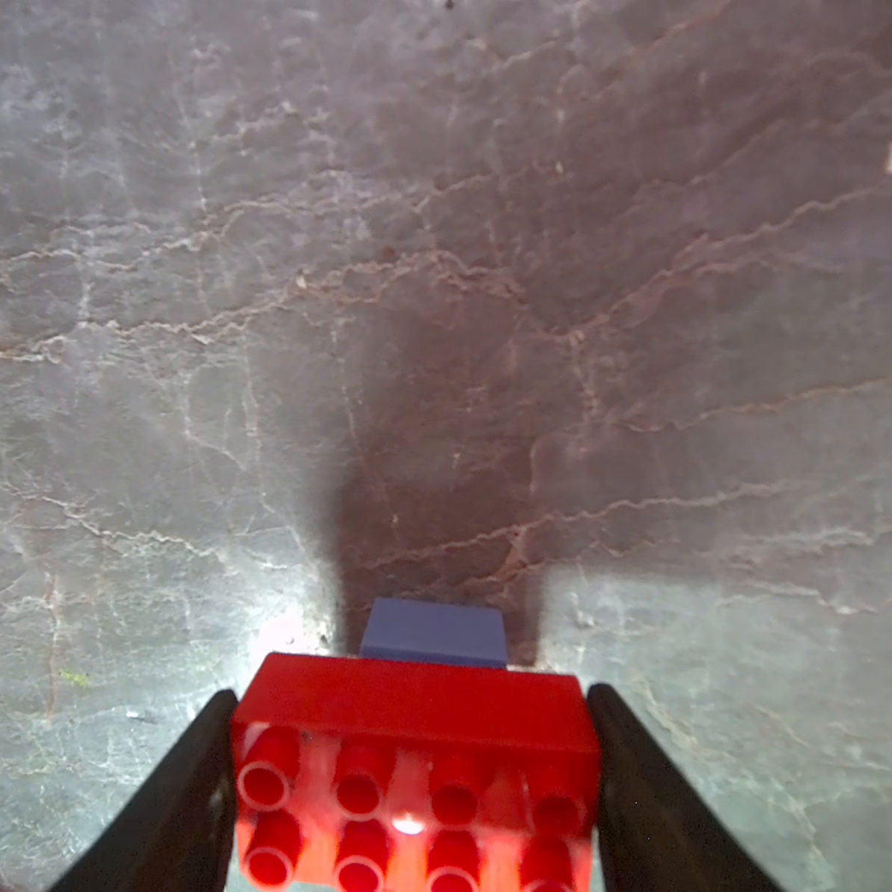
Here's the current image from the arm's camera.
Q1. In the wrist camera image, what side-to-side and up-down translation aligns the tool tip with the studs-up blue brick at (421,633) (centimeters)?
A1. Right: 0.1 centimeters, up: 0.2 centimeters.

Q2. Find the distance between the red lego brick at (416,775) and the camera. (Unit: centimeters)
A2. 8.3 centimeters.

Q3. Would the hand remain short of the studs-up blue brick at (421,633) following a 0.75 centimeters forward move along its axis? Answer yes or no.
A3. Yes.

